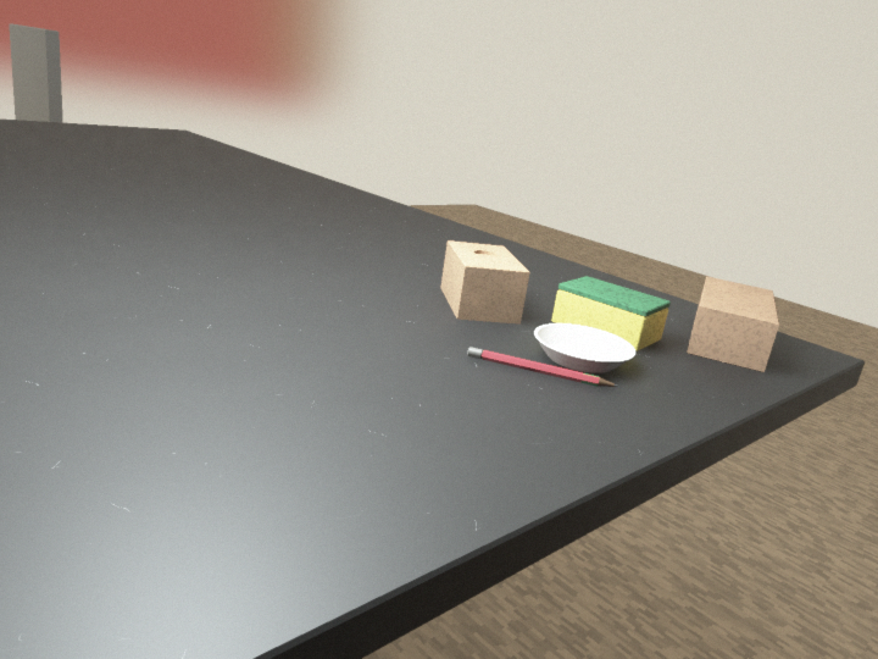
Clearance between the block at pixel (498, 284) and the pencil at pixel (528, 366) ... 8.7 centimeters
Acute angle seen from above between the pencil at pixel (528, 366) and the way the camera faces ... 76 degrees
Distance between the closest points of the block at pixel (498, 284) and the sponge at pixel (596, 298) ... 3.5 centimeters
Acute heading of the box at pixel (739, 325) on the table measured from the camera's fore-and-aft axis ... 20 degrees
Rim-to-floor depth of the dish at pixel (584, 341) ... 1.3 centimeters
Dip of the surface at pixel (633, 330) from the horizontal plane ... 90 degrees
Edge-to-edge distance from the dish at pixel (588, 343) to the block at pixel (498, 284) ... 4.4 centimeters
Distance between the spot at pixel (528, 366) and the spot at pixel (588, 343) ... 9.5 centimeters
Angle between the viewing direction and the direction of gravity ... 71 degrees
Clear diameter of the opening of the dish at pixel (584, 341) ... 8.0 centimeters
